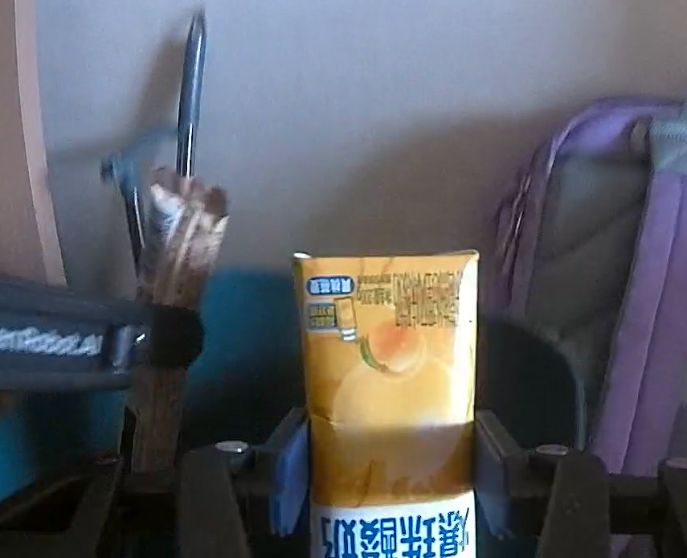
<question>Judging by depth only, is the point at 610,445 nearer to the viewer than the point at 47,133? (yes/no)</question>
<answer>yes</answer>
<question>The point at 346,373 is how far from the camera? Tell me briefly.</question>
<answer>Around 12.5 cm.</answer>
<question>How far apart, point to point, are the point at 526,391 and the point at 268,473? Tell me briefly.</question>
<answer>About 21.4 cm.</answer>
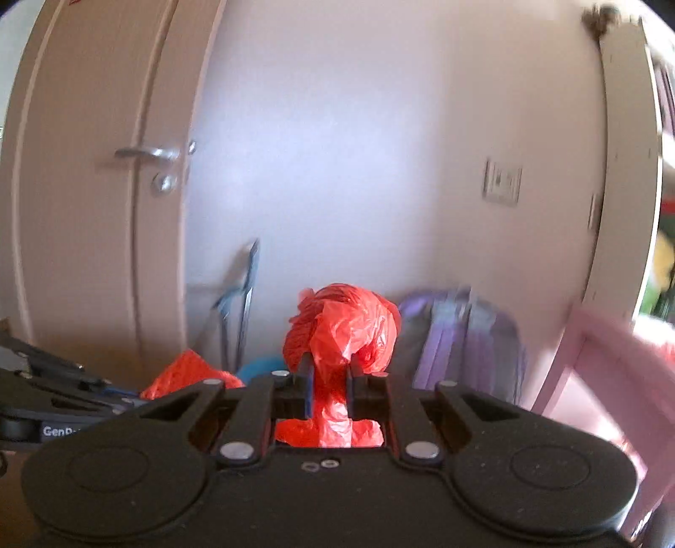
<question>The point at 356,89 is how far from the camera? Tell me briefly.</question>
<answer>Around 58.5 cm.</answer>
<question>How far apart, point to point, are the point at 313,132 and the point at 123,204? Tell me briefly.</question>
<answer>About 47.2 cm.</answer>
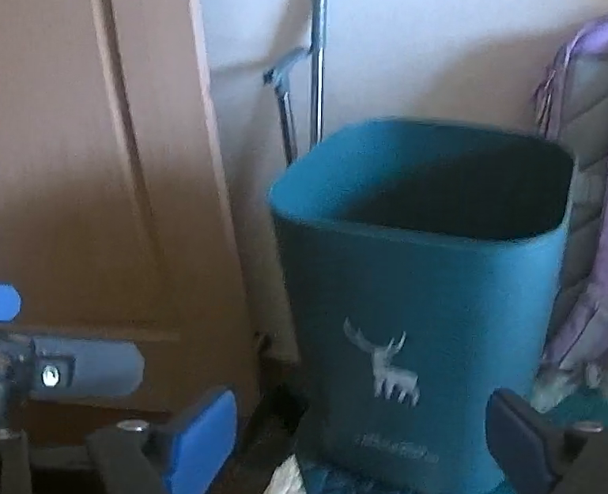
<question>The point at 141,480 is how far from the camera? Tell me briefly.</question>
<answer>Around 7.7 cm.</answer>
<question>How far apart, point to point, are the point at 428,333 and the point at 141,480? Tell me briefly.</question>
<answer>About 33.6 cm.</answer>
